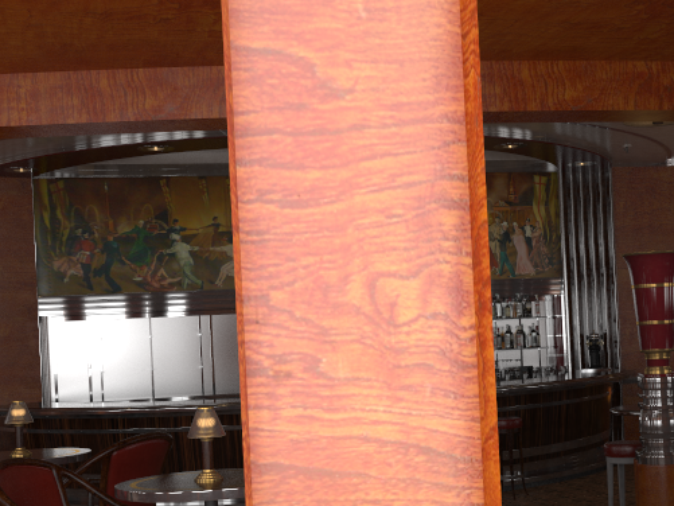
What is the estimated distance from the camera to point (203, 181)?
14.1 m

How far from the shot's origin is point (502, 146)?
12634 mm

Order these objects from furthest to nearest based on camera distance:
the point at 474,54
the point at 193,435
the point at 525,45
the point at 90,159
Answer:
1. the point at 90,159
2. the point at 525,45
3. the point at 193,435
4. the point at 474,54

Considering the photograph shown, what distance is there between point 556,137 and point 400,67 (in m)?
10.7

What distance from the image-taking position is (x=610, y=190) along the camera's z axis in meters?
14.7

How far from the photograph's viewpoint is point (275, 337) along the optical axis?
214cm

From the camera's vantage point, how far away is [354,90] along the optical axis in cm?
218

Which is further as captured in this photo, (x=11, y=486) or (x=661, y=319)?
(x=661, y=319)

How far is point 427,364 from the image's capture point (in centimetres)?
215

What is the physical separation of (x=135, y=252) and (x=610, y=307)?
18.9 feet

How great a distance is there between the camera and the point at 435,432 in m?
2.14

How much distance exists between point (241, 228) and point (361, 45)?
396mm

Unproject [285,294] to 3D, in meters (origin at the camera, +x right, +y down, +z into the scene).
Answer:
(-0.09, 0.07, 2.15)

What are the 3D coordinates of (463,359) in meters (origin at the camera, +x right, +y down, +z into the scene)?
(0.23, 0.19, 2.16)

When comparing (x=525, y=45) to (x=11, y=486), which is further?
(x=525, y=45)

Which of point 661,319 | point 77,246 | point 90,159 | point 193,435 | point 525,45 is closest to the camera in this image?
point 193,435

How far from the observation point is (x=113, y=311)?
45.2 feet

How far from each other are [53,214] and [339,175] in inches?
473

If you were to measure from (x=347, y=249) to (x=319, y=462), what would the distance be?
1.27 feet

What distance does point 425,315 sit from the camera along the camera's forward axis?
216cm

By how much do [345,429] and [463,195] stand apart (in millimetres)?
476

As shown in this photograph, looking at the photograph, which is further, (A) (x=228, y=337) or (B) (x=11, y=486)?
(A) (x=228, y=337)

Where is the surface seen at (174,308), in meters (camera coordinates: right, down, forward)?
(-1.86, 0.65, 13.90)
